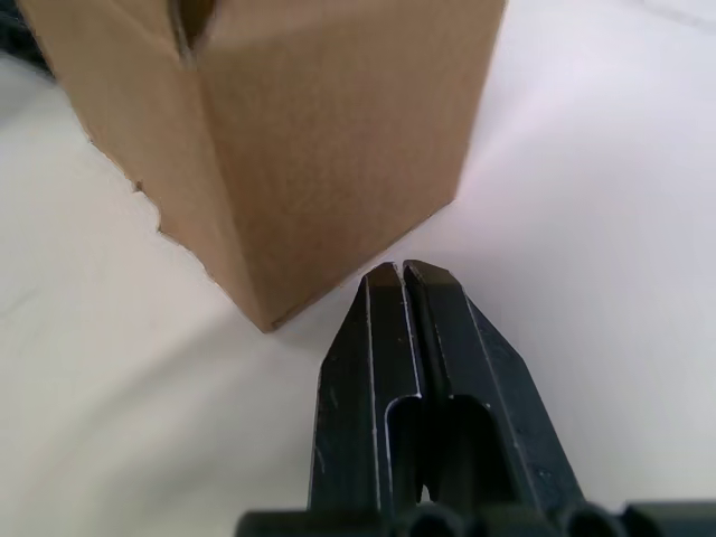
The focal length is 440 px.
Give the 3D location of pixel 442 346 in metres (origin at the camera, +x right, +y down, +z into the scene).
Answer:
(0.012, 0.012, 0.064)

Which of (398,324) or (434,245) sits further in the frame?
(434,245)

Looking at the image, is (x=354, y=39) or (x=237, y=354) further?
(x=237, y=354)

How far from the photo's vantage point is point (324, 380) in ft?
0.20

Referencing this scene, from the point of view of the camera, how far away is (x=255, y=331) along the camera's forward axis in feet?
0.32

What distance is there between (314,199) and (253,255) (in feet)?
0.05

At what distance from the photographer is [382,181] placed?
0.303 ft

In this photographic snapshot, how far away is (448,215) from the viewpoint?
4.76 inches

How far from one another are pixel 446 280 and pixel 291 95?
0.131 feet

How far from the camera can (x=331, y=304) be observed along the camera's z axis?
10.3 centimetres

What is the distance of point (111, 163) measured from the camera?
0.415 feet

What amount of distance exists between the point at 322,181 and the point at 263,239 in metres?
0.01

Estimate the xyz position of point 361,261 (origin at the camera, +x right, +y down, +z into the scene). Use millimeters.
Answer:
(1, -1, 110)

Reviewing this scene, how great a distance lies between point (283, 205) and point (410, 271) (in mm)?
25

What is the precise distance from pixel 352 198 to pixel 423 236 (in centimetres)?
3.3

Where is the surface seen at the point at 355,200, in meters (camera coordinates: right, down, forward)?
(-0.001, -0.013, 0.090)

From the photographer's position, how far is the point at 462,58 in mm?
82

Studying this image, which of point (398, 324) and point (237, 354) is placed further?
point (237, 354)

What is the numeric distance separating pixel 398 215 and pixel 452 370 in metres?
0.05

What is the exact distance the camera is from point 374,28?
0.210 ft

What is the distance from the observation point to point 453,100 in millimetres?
90
